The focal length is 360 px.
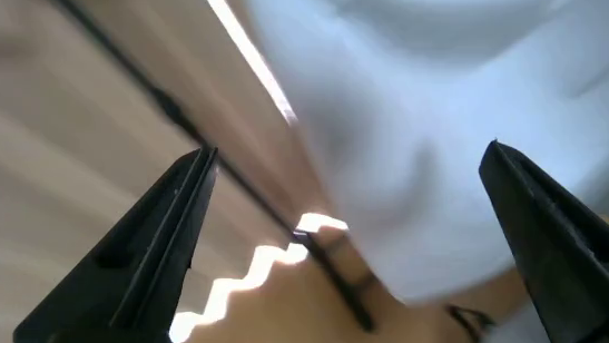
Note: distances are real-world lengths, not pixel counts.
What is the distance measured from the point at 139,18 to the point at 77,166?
29.4cm

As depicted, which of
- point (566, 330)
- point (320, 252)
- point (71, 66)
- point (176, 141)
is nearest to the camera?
point (566, 330)

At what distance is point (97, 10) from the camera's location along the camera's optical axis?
0.570 m

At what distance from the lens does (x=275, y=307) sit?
1178 millimetres

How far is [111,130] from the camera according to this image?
0.719m

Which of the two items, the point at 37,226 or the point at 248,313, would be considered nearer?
the point at 37,226

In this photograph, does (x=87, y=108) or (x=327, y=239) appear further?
(x=327, y=239)

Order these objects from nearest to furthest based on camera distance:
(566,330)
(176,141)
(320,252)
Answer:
(566,330) < (176,141) < (320,252)

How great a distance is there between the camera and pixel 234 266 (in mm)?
1181

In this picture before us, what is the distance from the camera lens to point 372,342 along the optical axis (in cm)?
101.2

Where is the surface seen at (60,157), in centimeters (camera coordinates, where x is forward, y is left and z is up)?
(66.7, 43.2, 2.5)

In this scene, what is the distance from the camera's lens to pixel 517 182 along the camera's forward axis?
0.135 metres

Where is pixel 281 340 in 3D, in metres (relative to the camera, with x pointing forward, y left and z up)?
(1.122, 0.070, -0.519)

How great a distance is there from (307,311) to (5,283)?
2.477ft

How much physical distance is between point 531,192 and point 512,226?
0.058ft

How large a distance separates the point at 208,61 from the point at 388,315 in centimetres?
81.8

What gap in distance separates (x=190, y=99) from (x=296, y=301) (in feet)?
2.366

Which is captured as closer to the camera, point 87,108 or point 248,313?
point 87,108

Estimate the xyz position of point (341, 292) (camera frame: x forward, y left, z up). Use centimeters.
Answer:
(111.8, -11.5, -37.2)

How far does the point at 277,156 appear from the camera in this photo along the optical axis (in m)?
0.972

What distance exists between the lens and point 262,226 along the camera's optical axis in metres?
1.095

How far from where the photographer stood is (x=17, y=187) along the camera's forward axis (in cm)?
71.5

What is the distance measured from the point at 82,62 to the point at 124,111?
11.4 centimetres
